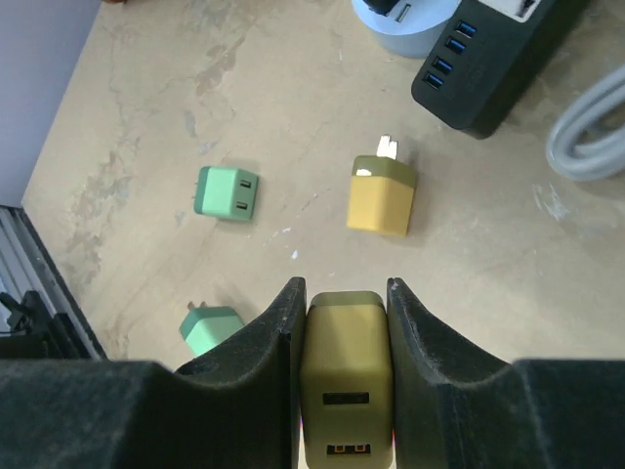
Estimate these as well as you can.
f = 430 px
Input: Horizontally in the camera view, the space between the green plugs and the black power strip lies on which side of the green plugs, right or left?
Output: right
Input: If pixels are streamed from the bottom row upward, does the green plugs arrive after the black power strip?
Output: no
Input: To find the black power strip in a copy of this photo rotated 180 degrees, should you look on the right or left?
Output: left
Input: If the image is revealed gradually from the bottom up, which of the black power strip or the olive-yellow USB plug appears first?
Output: the olive-yellow USB plug
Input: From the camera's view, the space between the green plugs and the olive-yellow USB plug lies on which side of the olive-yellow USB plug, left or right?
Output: left
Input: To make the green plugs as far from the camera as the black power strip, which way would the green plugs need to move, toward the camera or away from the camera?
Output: toward the camera
